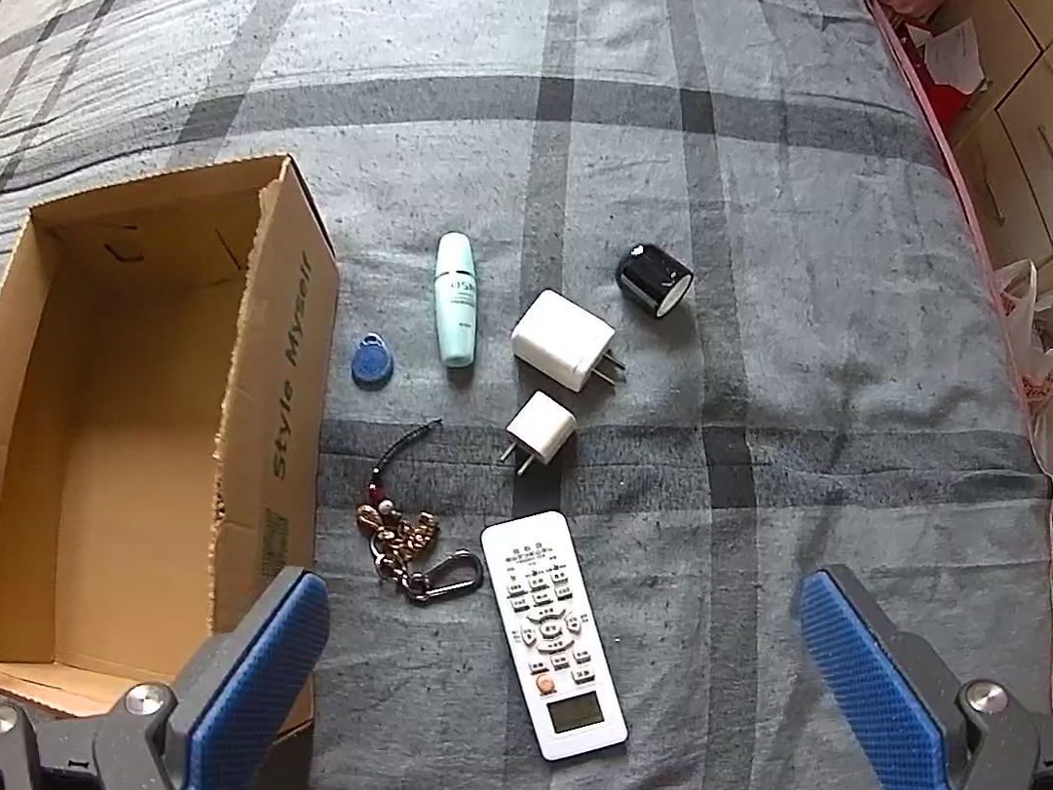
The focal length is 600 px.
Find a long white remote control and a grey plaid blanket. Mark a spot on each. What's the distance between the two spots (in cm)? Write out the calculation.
Long white remote control: at (534, 571), depth ~ 30.9 cm
Grey plaid blanket: at (550, 56), depth ~ 45.3 cm
Difference in the image plane ~ 38.4 cm
Depth difference = 45.3 - 30.9 = 14.4 cm
Total distance = sqrt(difference in the image plane**2 + depth difference**2) = sqrt(38.4**2 + 14.4**2) = 41.0 cm
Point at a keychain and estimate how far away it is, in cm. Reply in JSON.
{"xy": [398, 541], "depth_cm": 32.5}
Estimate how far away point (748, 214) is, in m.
0.409
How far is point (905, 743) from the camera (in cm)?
7.0
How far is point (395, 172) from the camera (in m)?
0.405
